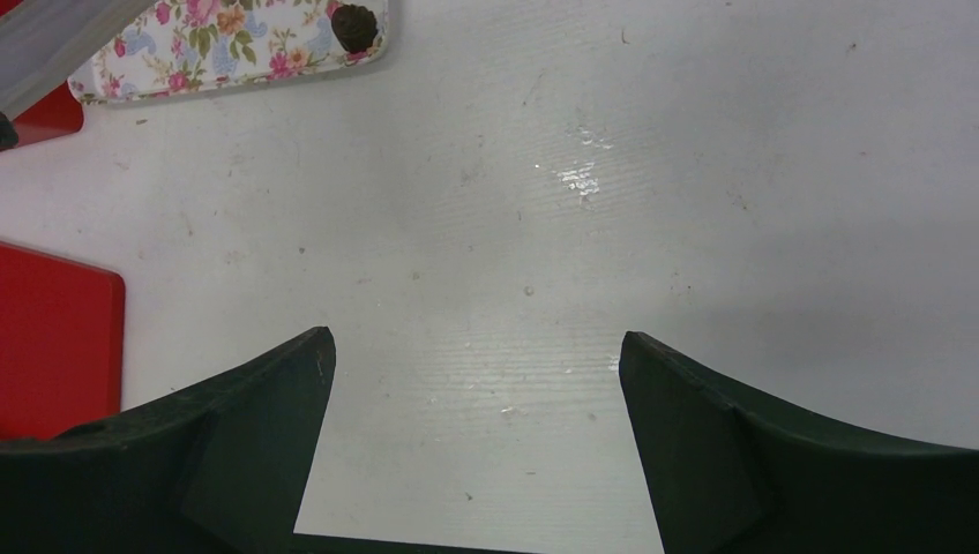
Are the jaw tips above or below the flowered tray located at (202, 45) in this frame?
below

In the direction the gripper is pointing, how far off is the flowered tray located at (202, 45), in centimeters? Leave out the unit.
29.0

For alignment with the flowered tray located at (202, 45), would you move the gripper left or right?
left

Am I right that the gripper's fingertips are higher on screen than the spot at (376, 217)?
no

